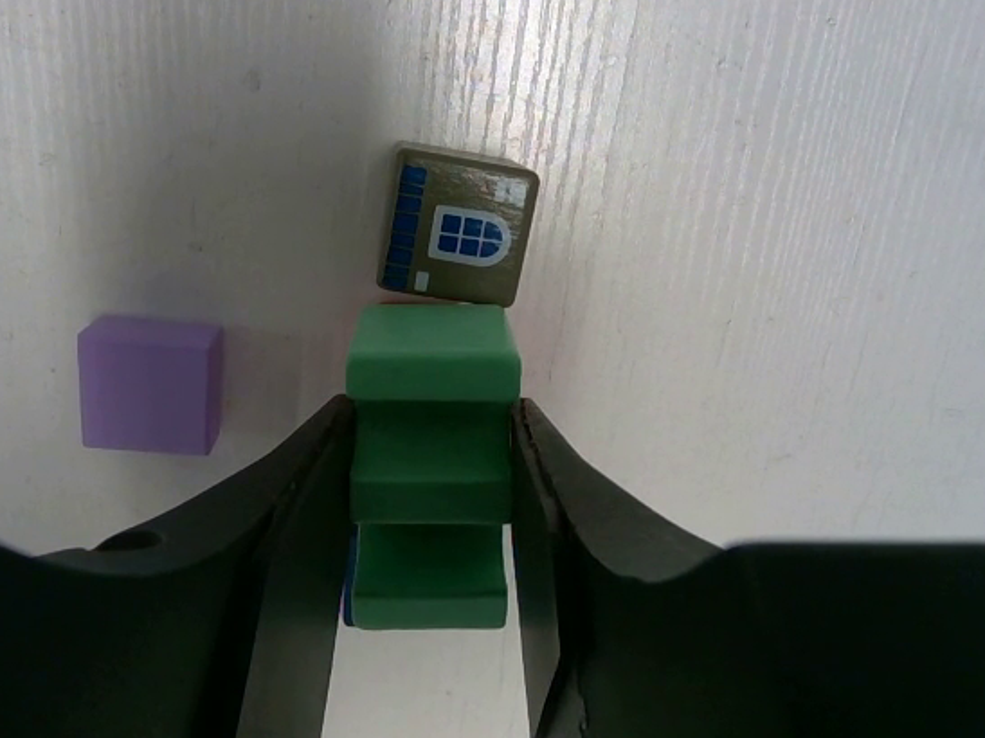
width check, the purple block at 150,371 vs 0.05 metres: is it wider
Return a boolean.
false
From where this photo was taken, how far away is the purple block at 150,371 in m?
Roughly 0.163 metres from the viewpoint.
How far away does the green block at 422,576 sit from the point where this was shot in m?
Looks like 0.134 metres.
